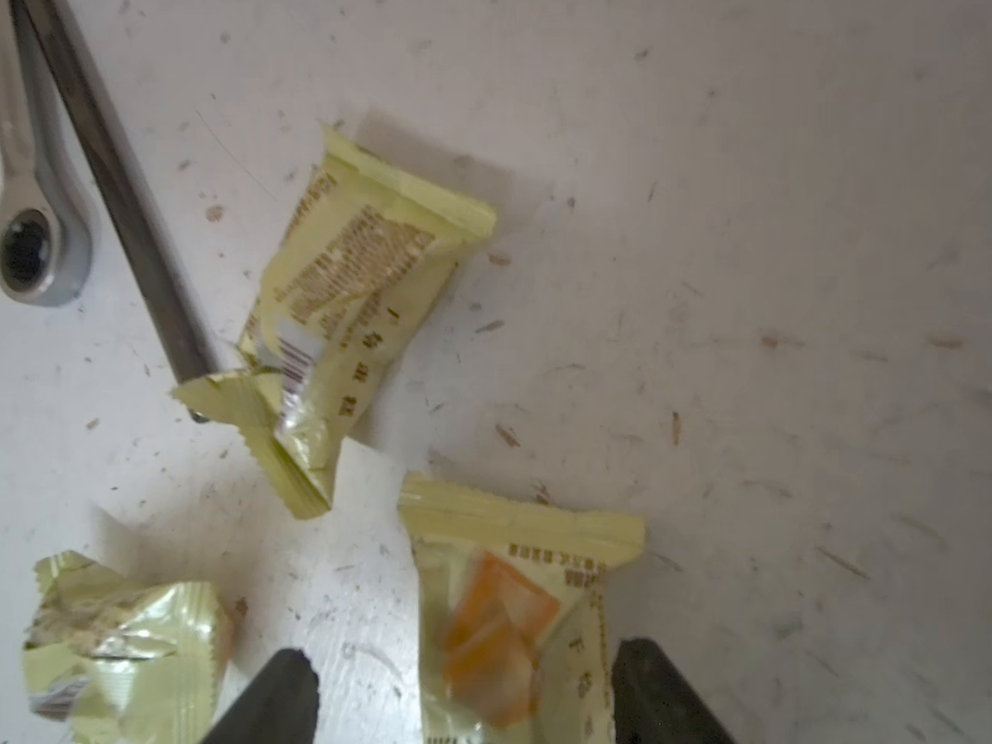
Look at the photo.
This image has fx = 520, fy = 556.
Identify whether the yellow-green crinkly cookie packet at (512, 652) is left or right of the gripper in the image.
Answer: Right.
